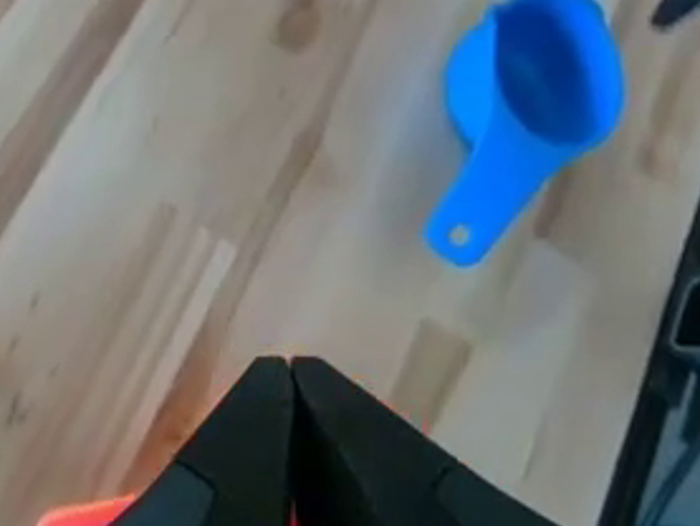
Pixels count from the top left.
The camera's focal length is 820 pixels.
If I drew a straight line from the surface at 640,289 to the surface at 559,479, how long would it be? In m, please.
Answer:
0.113
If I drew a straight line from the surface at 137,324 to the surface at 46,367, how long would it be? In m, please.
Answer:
0.040
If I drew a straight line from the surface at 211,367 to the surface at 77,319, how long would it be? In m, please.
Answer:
0.059
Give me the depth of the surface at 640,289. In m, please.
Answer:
0.462
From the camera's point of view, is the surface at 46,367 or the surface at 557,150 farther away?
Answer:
surface at 557,150
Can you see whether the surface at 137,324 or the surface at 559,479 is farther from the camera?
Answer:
surface at 559,479
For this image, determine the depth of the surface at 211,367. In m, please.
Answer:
0.336
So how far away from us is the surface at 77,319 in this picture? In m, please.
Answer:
0.311
